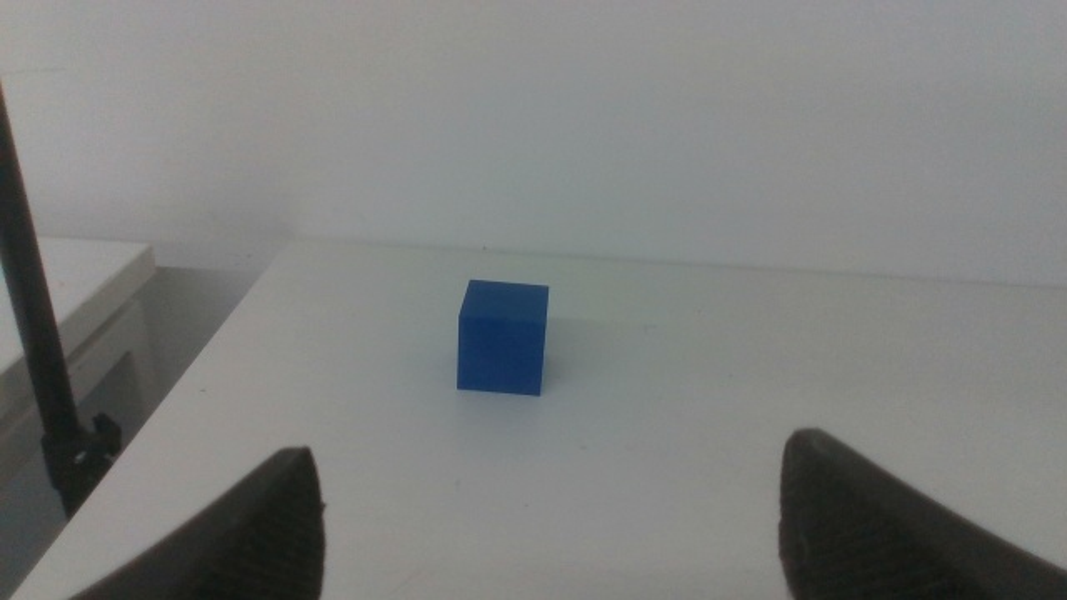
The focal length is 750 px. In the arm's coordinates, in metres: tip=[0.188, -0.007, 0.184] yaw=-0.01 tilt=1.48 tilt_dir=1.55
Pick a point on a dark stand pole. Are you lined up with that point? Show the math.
Dark stand pole: at (79, 450)
Going straight down, the gripper lands: below the image
Offset right in the image ≈ -0.259 m
Offset up in the image ≈ 0.276 m
Image right, in the arm's axes = (cos(yaw), sin(yaw)) = (cos(-0.01), sin(-0.01)) = (1.000, -0.010)
Image up, in the arm's axes = (-sin(yaw), cos(yaw)) = (0.010, 1.000)
Move = offset right × image right + offset up × image up = -0.259 × (1.000, -0.010) + 0.276 × (0.010, 1.000) = (-0.256, 0.279) m
Goal = tip + move = (0.188, -0.007) + (-0.256, 0.279) = (-0.068, 0.272) m
Distance to move = √((-0.256)² + 0.279²) = 0.379 m
Lined up (within 0.02 m)? 0.379 ≥ 0.02, so no
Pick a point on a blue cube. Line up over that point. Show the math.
Blue cube: at (505, 307)
Going straight down, the gripper lands: below the image
Offset right in the image ≈ -0.010 m
Offset up in the image ≈ 0.306 m
Image right, in the arm's axes = (cos(yaw), sin(yaw)) = (cos(-0.01), sin(-0.01)) = (1.000, -0.010)
Image up, in the arm's axes = (-sin(yaw), cos(yaw)) = (0.010, 1.000)
Move = offset right × image right + offset up × image up = -0.010 × (1.000, -0.010) + 0.306 × (0.010, 1.000) = (-0.007, 0.306) m
Goal = tip + move = (0.188, -0.007) + (-0.007, 0.306) = (0.181, 0.299) m
Distance to move = √((-0.007)² + 0.306²) = 0.306 m
Lined up before moving (within 0.02 m)? 0.306 ≥ 0.02, so no
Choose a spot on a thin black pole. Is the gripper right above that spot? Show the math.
Thin black pole: at (24, 272)
Going straight down, the gripper lands: below the image
Offset right in the image ≈ -0.276 m
Offset up in the image ≈ 0.289 m
Image right, in the arm's axes = (cos(yaw), sin(yaw)) = (cos(-0.01), sin(-0.01)) = (1.000, -0.010)
Image up, in the arm's axes = (-sin(yaw), cos(yaw)) = (0.010, 1.000)
Move = offset right × image right + offset up × image up = -0.276 × (1.000, -0.010) + 0.289 × (0.010, 1.000) = (-0.273, 0.292) m
Goal = tip + move = (0.188, -0.007) + (-0.273, 0.292) = (-0.085, 0.285) m
Distance to move = √((-0.273)² + 0.292²) = 0.400 m
Lined up (within 0.02 m)? 0.400 ≥ 0.02, so no
